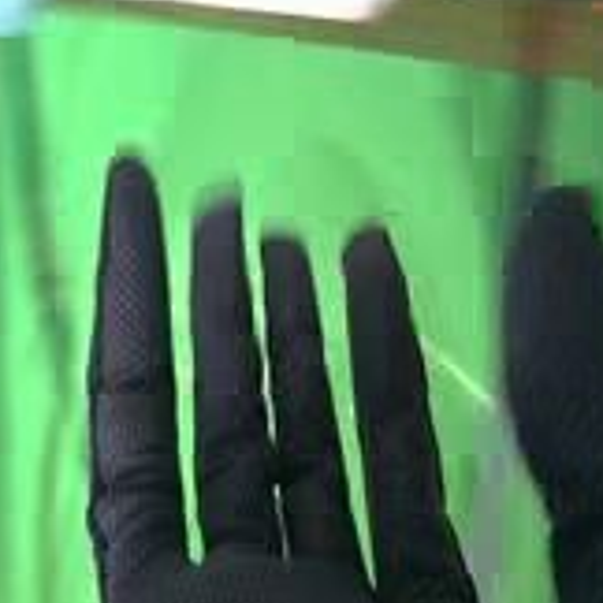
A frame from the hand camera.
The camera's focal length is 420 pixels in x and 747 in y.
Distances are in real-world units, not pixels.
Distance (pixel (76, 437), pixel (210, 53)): 689 millimetres
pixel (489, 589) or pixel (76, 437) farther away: pixel (489, 589)
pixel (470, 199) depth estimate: 1194 millimetres
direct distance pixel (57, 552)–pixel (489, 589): 1311 millimetres
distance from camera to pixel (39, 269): 1085 millimetres
